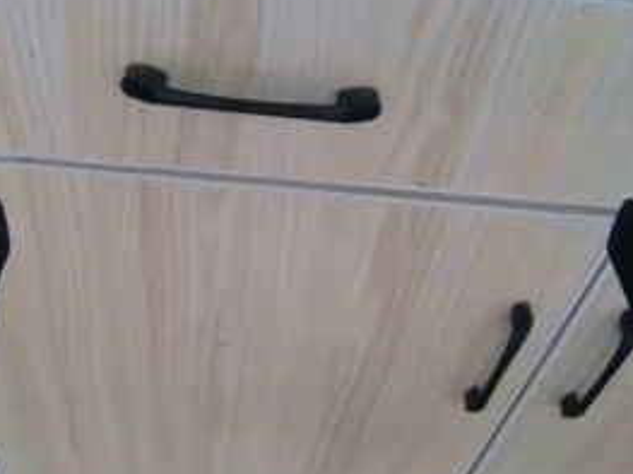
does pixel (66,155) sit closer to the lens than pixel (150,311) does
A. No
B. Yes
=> B
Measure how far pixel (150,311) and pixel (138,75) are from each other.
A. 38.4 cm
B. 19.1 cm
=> B
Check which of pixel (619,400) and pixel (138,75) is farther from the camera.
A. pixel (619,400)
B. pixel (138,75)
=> A
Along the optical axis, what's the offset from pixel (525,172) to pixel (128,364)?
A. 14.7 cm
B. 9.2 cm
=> A
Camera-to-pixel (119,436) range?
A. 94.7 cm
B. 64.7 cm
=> B
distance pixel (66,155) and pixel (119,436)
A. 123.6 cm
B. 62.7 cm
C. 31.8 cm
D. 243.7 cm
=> C
